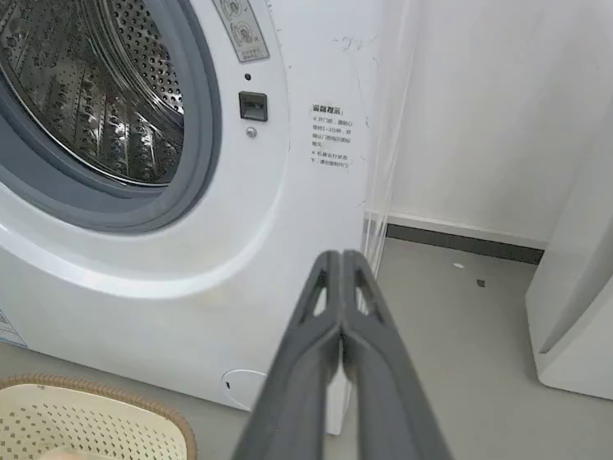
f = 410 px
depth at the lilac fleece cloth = no lilac fleece cloth in view
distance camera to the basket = 0.52 meters
